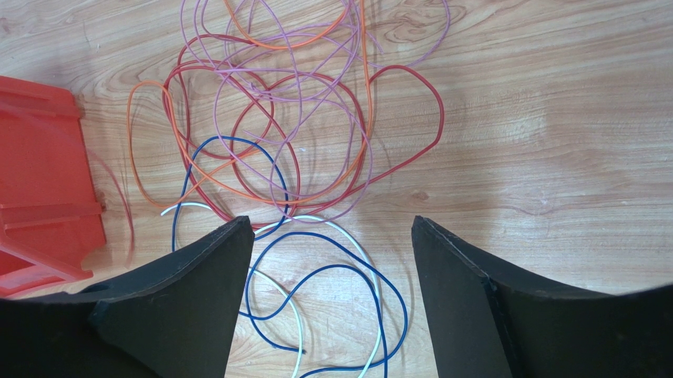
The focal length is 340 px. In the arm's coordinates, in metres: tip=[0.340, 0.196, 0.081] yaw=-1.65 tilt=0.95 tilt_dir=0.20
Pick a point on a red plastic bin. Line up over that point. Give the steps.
Red plastic bin: at (52, 234)
Spot straight below the gripper: (371, 216)
Error right in the image ≈ -0.239 m
Error up in the image ≈ -0.015 m
Image right, in the arm's axes = (cos(yaw), sin(yaw)) = (cos(-1.65), sin(-1.65)) = (-0.079, -0.997)
Image up, in the arm's axes = (-sin(yaw), cos(yaw)) = (0.997, -0.079)
Move = error right × image right + error up × image up = -0.239 × (-0.079, -0.997) + (-0.015) × (0.997, -0.079) = (0.004, 0.239) m
Target = tip + move = (0.340, 0.196) + (0.004, 0.239) = (0.344, 0.435) m
Distance to move = √(0.004² + 0.239²) = 0.239 m
Lined up before the move (within 0.02 m)? 0.239 ≥ 0.02, so no
